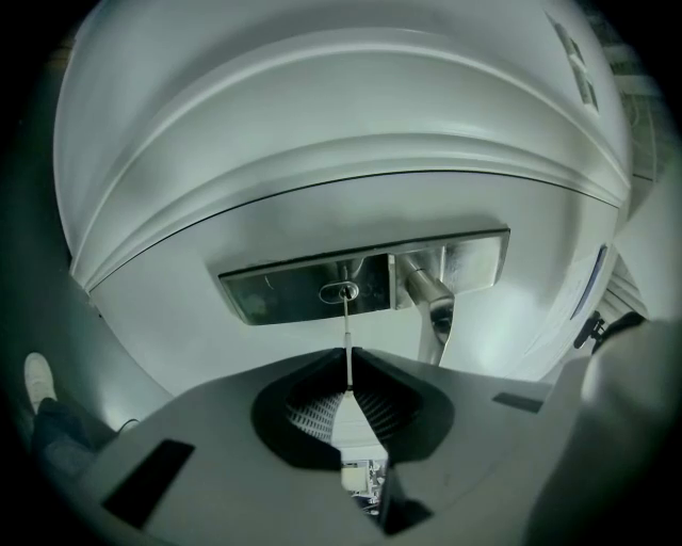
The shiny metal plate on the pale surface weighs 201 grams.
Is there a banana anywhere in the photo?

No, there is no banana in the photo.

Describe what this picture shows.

A wrist camera looks down past a gripper holding a thin key-like piece up to a shiny metal plate with a lever handle on a pale surface, with someone's shoe at the left.

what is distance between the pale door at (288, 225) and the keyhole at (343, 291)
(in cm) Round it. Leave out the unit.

8

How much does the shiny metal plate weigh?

201 grams

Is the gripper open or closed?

The gripper is closed on a thin object.

